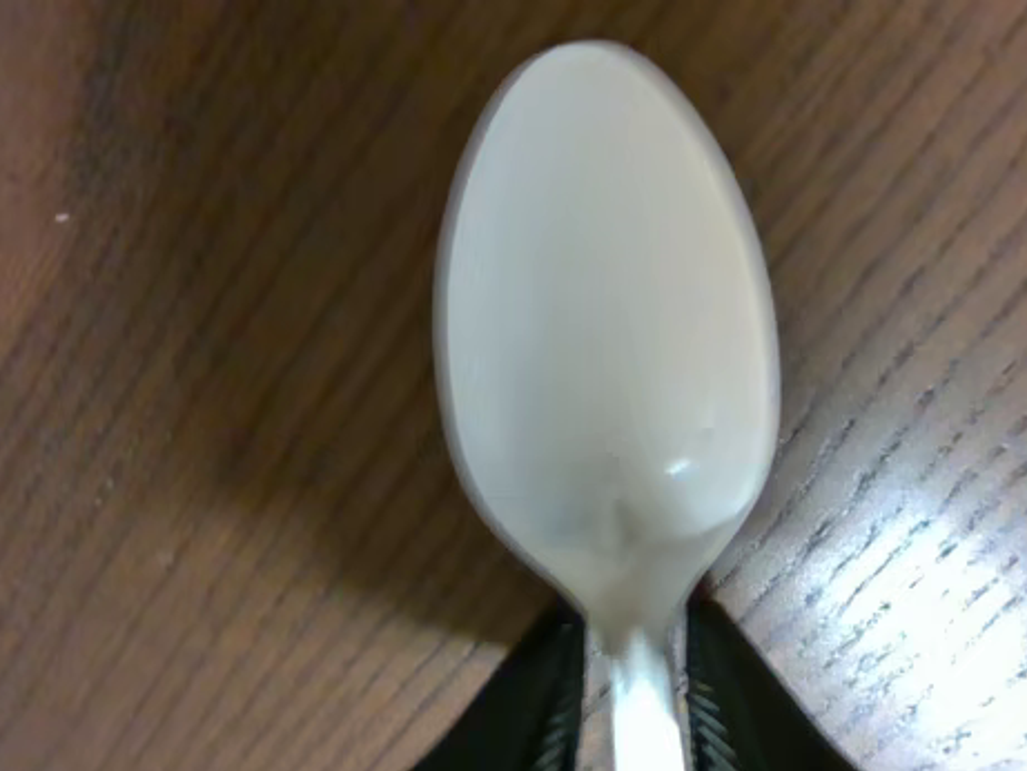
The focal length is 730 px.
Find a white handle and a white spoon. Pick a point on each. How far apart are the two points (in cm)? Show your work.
White handle: pixel (651, 769), depth ≈ 9.9 cm
White spoon: pixel (607, 330), depth ≈ 8.0 cm
Difference across the image ≈ 5.9 cm
Depth difference = 9.9 − 8.0 = 1.9 cm
Total distance = √(difference across the image² + depth difference²) = √(5.9² + 1.9²) = 6.2 cm
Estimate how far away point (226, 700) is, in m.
0.103
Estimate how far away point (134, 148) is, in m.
0.080
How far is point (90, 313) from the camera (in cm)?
8.6
